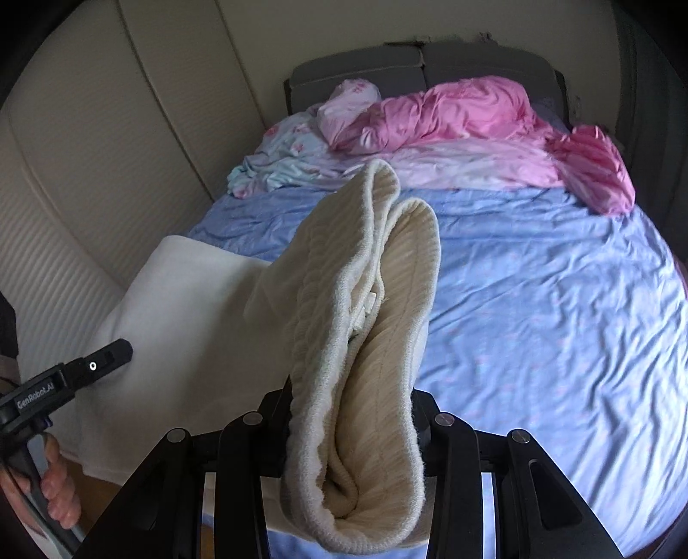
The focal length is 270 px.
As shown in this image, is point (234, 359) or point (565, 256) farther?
point (565, 256)

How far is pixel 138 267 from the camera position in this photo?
107.8 centimetres

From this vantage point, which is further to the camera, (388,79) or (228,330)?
(388,79)

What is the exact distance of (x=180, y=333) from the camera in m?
0.153

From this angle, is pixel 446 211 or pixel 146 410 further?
pixel 446 211

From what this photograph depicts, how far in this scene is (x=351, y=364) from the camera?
7.7 centimetres

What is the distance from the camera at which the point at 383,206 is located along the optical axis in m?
0.088

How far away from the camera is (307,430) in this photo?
59 millimetres

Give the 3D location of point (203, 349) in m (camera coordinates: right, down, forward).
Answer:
(-0.095, 0.035, 0.152)

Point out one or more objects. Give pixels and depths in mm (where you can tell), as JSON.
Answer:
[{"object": "cream wall", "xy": [86, 151]}, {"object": "ribbed waistband", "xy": [370, 275], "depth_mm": 81}, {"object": "grey headboard", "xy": [409, 65]}, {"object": "pale floral sheet", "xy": [280, 159], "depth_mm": 896}]

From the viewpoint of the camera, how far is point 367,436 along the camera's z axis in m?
0.062

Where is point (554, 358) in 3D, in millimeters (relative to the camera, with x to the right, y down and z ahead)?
(337, 103, 327)

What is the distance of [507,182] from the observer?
0.533 m

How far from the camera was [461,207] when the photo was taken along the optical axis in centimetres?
54.7

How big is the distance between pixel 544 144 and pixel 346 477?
95.7 cm

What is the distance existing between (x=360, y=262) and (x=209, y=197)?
1841mm

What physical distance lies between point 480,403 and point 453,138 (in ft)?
2.294

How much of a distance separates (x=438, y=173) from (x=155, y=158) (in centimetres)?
146.3
